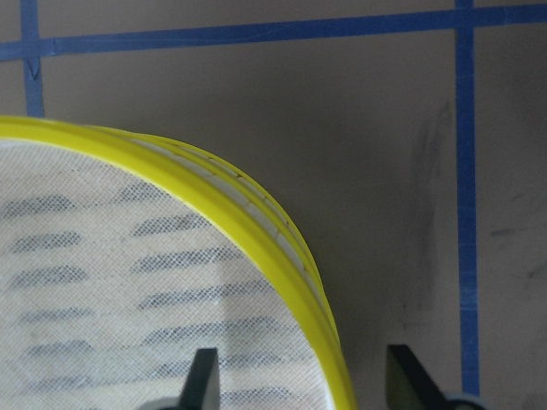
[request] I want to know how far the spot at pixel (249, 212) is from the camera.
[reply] 134 millimetres.
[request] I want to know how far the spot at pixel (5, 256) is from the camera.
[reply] 164 millimetres.
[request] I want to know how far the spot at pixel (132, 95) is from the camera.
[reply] 244 millimetres.
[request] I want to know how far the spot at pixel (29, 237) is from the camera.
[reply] 163 millimetres.
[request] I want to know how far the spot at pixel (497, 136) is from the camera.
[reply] 239 millimetres.
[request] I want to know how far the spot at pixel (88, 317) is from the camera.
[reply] 165 millimetres.
